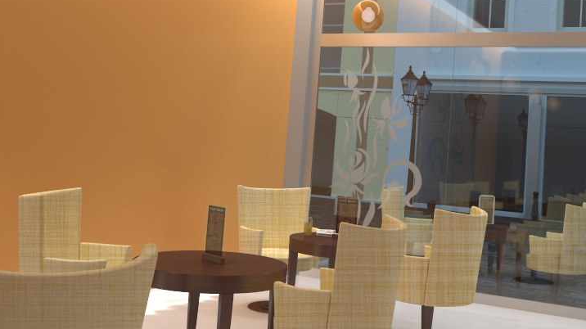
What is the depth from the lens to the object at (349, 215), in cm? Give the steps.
Edges: (339, 196), (336, 234)
Physical size parallel to the image plane ~ 30.4 cm
Size in pixels = sqrt((339 - 336)**2 + (234 - 196)**2) = 38 px
Focal length ~ 730 px
Distance = focal length * physical size / size in pixels = 730 * 30.4 / 38 = 584.0 cm
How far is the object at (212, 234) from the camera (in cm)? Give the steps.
Edges: (218, 205), (213, 262)
Physical size parallel to the image plane ~ 32.9 cm
Size in pixels = sqrt((218 - 213)**2 + (262 - 205)**2) = 57 px
Distance = focal length * physical size / size in pixels = 730 * 32.9 / 57 = 421.4 cm
